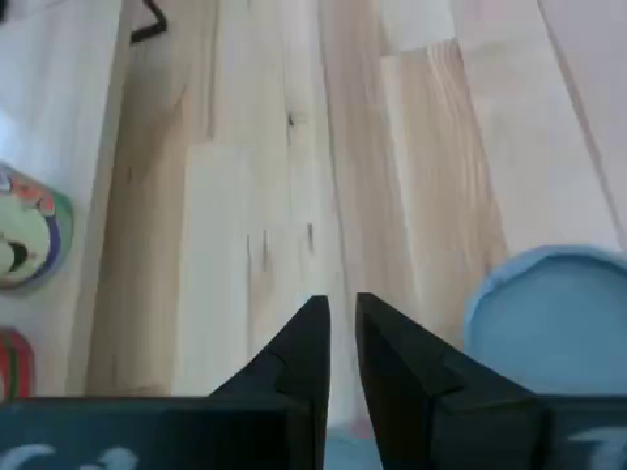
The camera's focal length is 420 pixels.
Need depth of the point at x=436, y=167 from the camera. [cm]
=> Roughly 22.1 cm from the viewpoint.
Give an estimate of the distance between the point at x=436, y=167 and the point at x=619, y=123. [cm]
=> Approximately 8.4 cm.
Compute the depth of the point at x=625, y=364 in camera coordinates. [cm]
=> 12.5 cm from the camera.
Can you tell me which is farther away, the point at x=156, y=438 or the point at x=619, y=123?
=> I'd go with the point at x=619, y=123.
